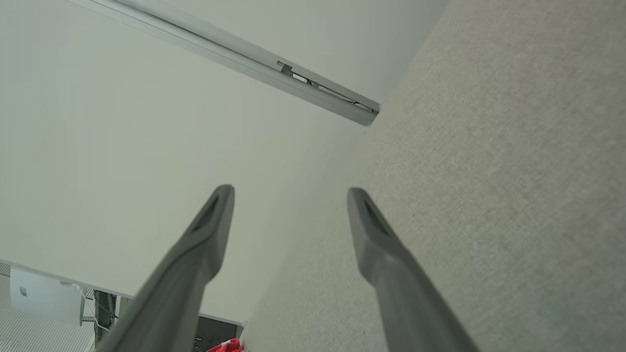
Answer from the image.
depth at the spot at 18,143 - 27.4 inches.
depth order the spot at 328,229 vs the spot at 343,114 - farther - The spot at 343,114.
camera range to the spot at 149,31 - 22.6 inches.
the spot at 416,127 vs the spot at 178,62 closest - The spot at 416,127.
viewer distance to the spot at 50,269 - 38.4 inches.
